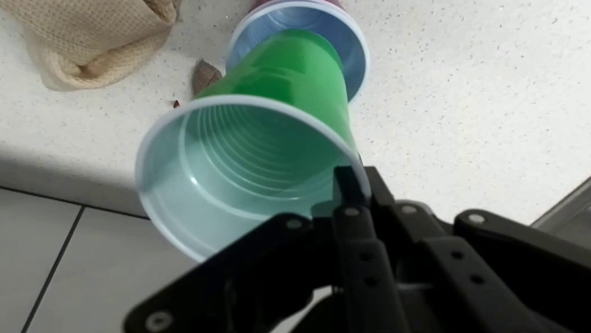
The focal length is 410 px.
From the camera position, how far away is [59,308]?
484 millimetres

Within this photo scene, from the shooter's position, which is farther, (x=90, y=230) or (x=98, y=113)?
(x=90, y=230)

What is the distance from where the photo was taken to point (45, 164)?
519 millimetres

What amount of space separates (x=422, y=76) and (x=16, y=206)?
0.54 metres

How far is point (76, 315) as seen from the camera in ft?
1.60

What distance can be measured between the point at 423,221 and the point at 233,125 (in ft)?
0.39

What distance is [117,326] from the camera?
1.618 feet

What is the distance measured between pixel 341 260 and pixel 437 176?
0.44 metres

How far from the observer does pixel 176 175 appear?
6.96 inches

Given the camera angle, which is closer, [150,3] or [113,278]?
[150,3]

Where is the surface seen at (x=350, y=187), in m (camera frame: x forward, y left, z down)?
(0.149, -0.020, 0.007)

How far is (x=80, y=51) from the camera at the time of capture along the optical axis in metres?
0.34

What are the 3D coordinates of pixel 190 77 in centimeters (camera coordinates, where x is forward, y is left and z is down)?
(41.7, 10.8, -9.2)

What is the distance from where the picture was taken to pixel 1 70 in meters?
0.42

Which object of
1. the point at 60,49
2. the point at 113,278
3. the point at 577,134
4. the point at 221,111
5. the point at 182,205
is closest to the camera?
the point at 182,205

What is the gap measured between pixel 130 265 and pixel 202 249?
1.370 feet

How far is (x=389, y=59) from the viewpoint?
394 mm
